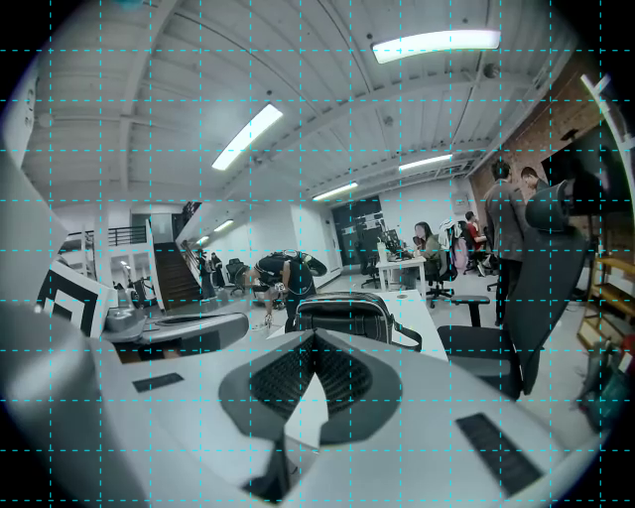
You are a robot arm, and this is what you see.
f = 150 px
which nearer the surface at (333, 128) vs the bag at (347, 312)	The bag at (347, 312).
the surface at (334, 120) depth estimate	1.50 meters.
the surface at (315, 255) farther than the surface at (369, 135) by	2.08 meters.
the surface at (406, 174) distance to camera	3.34 meters.
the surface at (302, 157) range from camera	2.54 meters.
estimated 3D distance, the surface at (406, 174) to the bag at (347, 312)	4.46 meters.
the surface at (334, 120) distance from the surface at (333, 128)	0.45 meters.
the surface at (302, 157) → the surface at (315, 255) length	2.47 meters.
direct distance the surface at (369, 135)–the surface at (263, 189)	2.71 meters.
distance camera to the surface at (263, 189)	3.53 meters.
